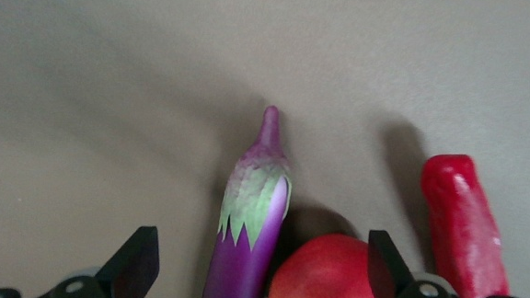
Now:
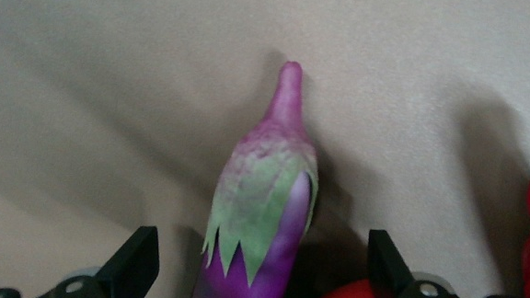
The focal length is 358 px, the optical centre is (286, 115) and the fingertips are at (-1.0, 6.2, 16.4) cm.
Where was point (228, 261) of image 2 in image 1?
[237, 236]
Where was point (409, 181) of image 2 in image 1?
[353, 177]
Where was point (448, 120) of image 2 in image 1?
[375, 136]
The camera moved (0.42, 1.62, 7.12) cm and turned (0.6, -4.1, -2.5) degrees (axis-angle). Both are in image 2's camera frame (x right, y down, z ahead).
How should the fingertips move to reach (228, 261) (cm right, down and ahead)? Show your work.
Same point in image 1: (237, 236)
Lens distortion: small
Corrected for the turn = (237, 236) rotated by (-0.6, 4.1, 2.5) degrees = (257, 238)
Disparity in x = 257 - 228 = 29 px
Pixels from centre = 257 - 286 = -29 px
Depth = (focal length * move right - pixels from centre * move ahead) / disparity = (358 * 0.42 - (-29) * 7.12) / 29 = (150.36 - (-206.48)) / 29 = 356.84 / 29 = 12.3 cm
Right of the camera = (x - centre x) * depth / focal length = (228 - 286) * 12.3 / 358 = -2.0 cm
Down from the camera = (y - centre y) * depth / focal length = (261 - 115) * 12.3 / 358 = 5.0 cm
Offset = (right, down, depth) - fingertips = (-2.0, 5.0, 12.3) - (-1.0, 6.2, 16.4) = (-1.0, -1.2, -4.1) cm
Between the fingers? maybe
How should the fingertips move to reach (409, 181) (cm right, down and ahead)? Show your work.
Same point in image 1: (353, 177)
Lens distortion: small
Corrected for the turn = (353, 177) rotated by (-0.6, 4.1, 2.5) degrees = (377, 185)
Disparity in x = 377 - 409 = -32 px
Pixels from centre = 377 - 286 = 91 px
Depth = (focal length * move right - pixels from centre * move ahead) / disparity = (358 * 0.42 - 91 * 7.12) / (-32) = (150.36 - 647.92) / (-32) = -497.56 / (-32) = 15.5 cm
Right of the camera = (x - centre x) * depth / focal length = (409 - 286) * 15.5 / 358 = 5.3 cm
Down from the camera = (y - centre y) * depth / focal length = (181 - 115) * 15.5 / 358 = 2.9 cm
Offset = (right, down, depth) - fingertips = (5.3, 2.9, 15.5) - (-1.0, 6.2, 16.4) = (6.3, -3.3, -0.9) cm
Between the fingers? no
